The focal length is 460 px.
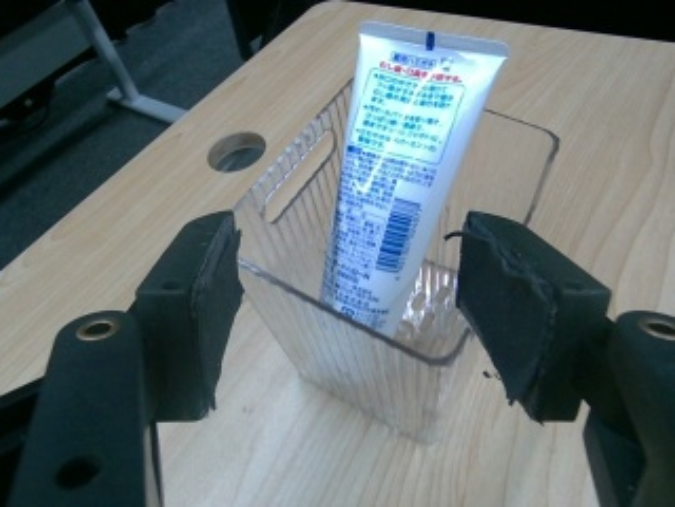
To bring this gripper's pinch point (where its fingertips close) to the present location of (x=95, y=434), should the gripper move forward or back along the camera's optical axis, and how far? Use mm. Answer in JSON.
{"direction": "back", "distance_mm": 61}

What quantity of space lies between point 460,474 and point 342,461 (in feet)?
0.176

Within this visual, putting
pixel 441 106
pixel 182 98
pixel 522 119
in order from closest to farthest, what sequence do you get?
1. pixel 441 106
2. pixel 522 119
3. pixel 182 98

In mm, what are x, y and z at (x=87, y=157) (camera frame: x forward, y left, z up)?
(1530, 859, 330)

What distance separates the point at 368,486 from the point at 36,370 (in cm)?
21.0

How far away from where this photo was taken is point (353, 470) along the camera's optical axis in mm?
214

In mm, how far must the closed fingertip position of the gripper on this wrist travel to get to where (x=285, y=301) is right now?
53

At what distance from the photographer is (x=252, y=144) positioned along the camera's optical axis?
1.224 ft

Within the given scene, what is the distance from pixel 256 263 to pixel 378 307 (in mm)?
52

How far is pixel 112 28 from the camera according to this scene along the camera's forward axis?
6.561 feet

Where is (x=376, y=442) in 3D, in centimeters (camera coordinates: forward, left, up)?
(22.0, -1.9, -9.1)

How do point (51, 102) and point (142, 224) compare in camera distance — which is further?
point (51, 102)

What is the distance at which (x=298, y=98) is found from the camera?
1.321 ft

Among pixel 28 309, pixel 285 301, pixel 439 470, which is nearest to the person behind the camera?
pixel 285 301

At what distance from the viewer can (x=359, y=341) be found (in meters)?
0.149

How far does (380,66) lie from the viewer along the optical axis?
138mm

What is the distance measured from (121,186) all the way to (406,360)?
1.026ft

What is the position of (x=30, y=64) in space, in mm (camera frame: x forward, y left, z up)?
(1362, 948, 584)

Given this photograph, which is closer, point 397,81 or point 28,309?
point 397,81

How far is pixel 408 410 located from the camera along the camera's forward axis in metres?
0.180

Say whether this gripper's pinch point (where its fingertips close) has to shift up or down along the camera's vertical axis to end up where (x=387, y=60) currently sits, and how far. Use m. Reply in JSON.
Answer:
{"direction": "up", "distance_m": 0.060}

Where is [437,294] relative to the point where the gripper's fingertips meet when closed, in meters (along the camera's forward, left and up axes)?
(0.149, -0.051, -0.021)

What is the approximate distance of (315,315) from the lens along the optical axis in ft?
0.504

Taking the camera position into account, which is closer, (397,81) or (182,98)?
(397,81)

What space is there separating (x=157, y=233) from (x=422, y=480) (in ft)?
0.780

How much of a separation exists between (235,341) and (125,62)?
2.058m

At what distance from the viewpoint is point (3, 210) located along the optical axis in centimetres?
142.4
